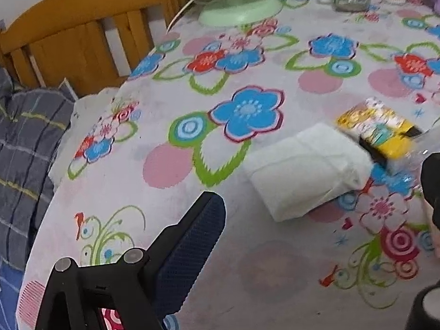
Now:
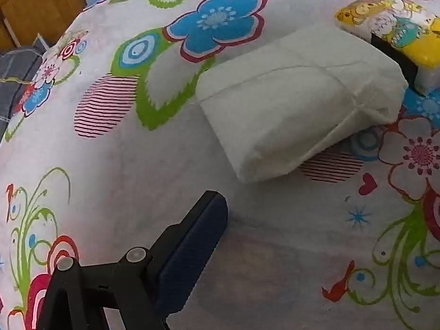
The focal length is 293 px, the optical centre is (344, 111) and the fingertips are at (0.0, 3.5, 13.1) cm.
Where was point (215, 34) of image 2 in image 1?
[249, 122]
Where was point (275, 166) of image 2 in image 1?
[295, 212]
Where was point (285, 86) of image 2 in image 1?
[300, 165]
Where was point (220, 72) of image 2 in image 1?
[259, 155]
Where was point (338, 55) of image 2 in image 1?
[332, 148]
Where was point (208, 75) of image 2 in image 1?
[250, 155]
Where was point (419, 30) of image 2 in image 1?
[390, 133]
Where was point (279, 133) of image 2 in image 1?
[297, 194]
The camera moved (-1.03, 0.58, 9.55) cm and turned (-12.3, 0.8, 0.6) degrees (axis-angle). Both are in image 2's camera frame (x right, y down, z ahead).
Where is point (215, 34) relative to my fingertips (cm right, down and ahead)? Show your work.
Match in image 1: (249, 122)
Lens distortion: too large to triangulate
Depth ≈ 19.0 cm
Right of the camera ≈ -9.2 cm
Down from the camera ≈ -5.5 cm
Offset = (right, down, depth) - fingertips = (-9.2, -5.5, 19.0) - (0.0, 3.5, 13.1) = (-9.2, -9.0, 5.9) cm
Between the fingers? no
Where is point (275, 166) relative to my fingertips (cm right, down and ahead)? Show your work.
Match in image 1: (295, 212)
Lens distortion: too large to triangulate
Depth ≈ 11.2 cm
Right of the camera = (x - centre x) * depth / focal length = (275 - 344) * 11.2 / 293 = -2.6 cm
Down from the camera = (y - centre y) * depth / focal length = (166 - 111) * 11.2 / 293 = 2.1 cm
Offset = (right, down, depth) - fingertips = (-2.6, 2.1, 11.2) - (0.0, 3.5, 13.1) = (-2.6, -1.4, -1.9) cm
Between the fingers? maybe
